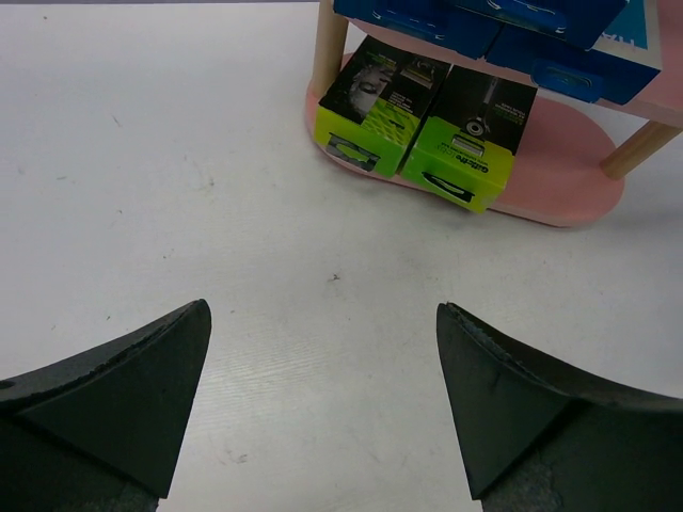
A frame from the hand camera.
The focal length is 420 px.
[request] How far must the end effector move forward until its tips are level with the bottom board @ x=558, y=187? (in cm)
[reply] Approximately 29.3cm.
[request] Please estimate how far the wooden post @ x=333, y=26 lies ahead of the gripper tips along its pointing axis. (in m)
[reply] The wooden post @ x=333, y=26 is 0.339m ahead.
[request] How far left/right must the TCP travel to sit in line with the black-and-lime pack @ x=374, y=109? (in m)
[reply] Probably 0.035m right.
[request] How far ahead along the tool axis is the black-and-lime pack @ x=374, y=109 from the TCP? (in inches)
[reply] 11.7in or so.
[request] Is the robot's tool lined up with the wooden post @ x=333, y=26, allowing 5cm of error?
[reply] Yes
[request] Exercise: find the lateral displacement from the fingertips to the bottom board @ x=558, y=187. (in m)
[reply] Just about 0.254m right.
